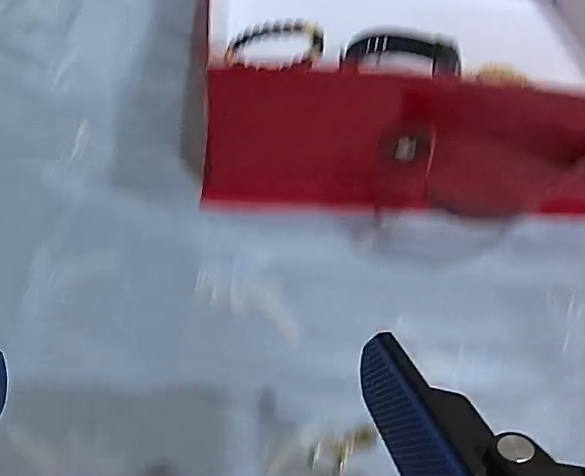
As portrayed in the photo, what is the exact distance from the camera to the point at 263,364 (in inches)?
8.87

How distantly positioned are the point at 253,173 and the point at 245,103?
0.154 ft

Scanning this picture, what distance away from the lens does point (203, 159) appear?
30.3cm

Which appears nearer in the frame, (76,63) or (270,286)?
(270,286)

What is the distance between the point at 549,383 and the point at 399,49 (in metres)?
0.233

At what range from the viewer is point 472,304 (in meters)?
0.257

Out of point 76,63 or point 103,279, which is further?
point 76,63

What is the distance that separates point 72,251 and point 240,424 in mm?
120

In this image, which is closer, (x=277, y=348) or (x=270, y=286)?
(x=277, y=348)

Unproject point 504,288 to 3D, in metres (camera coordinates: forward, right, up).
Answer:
(0.265, 0.112, -0.027)

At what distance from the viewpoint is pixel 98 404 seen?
0.203 metres

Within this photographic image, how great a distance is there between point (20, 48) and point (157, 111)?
0.426 ft

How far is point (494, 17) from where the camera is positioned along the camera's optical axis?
417 millimetres

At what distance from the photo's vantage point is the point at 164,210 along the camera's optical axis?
0.274m

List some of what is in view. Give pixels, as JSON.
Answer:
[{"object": "black band", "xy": [400, 50]}, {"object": "black beaded bracelet", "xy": [271, 37]}]

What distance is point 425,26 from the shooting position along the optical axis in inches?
15.63

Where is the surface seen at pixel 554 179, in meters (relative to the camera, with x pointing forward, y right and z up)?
(0.275, 0.149, 0.029)

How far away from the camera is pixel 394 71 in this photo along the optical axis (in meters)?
0.219
